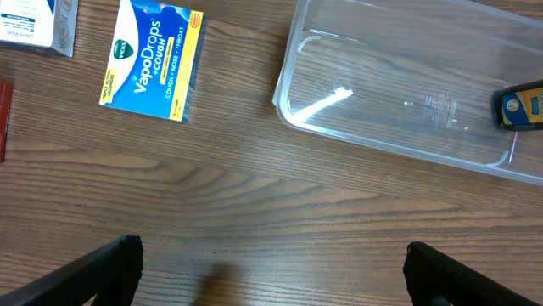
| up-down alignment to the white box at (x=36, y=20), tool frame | 7cm up |
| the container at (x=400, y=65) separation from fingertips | 31cm |
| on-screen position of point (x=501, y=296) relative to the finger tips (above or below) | below |
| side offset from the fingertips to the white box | 22cm left |
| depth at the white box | 25cm |
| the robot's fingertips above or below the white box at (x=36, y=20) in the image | below |
